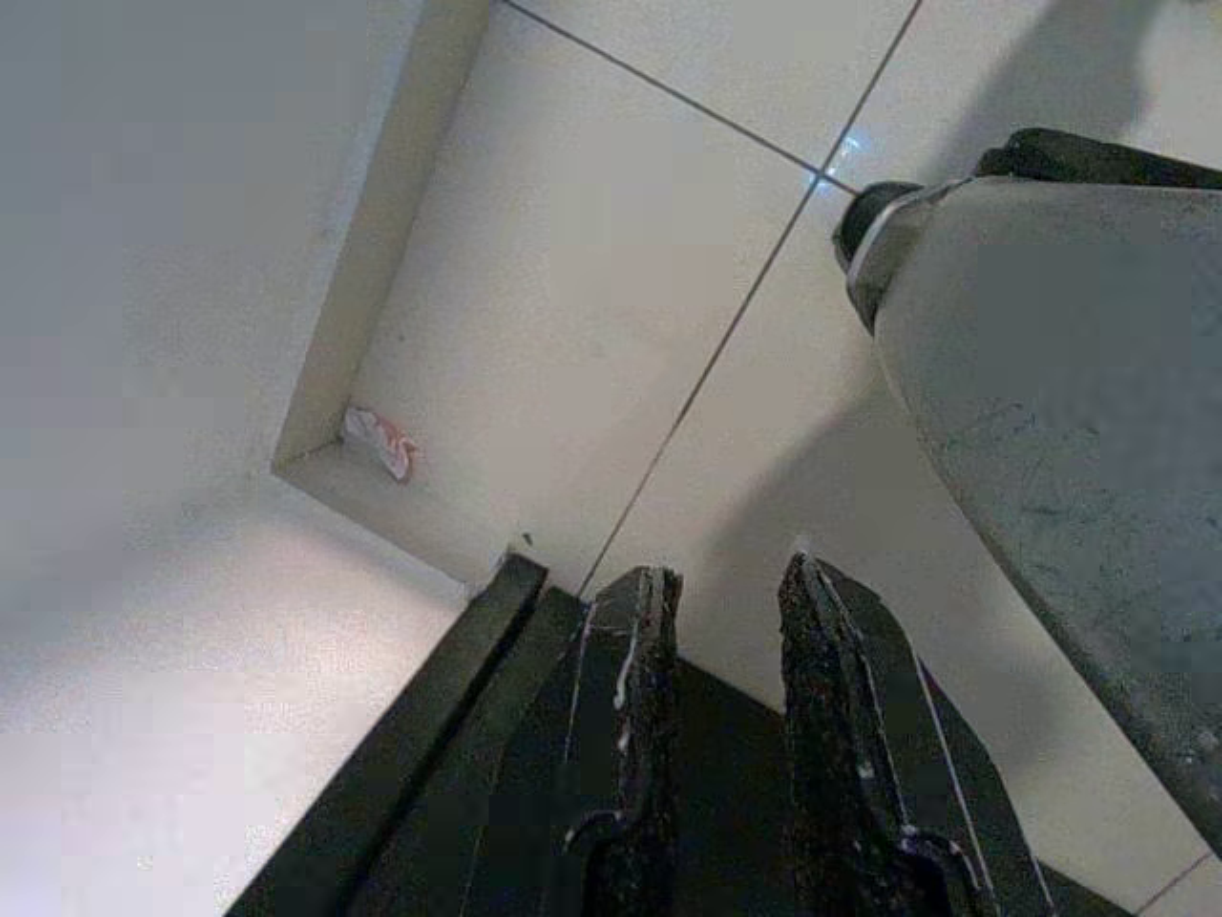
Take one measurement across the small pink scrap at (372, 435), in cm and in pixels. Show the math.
Actual span: about 7.6 cm
Endpoints: (345, 414), (411, 466)
Span in pixels = sqrt((411 - 345)^2 + (466 - 414)^2) = 84 px
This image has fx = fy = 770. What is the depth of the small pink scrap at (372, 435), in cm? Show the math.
Distance = focal length * actual span / span in pixels = 770 * 7.6 / 84 = 69.7 cm
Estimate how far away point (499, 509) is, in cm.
69.0
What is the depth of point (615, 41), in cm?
56.5
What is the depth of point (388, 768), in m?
0.437
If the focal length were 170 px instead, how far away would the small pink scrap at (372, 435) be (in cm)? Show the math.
Distance = focal length * actual span / span in pixels = 170 * 7.6 / 84 = 15.4 cm
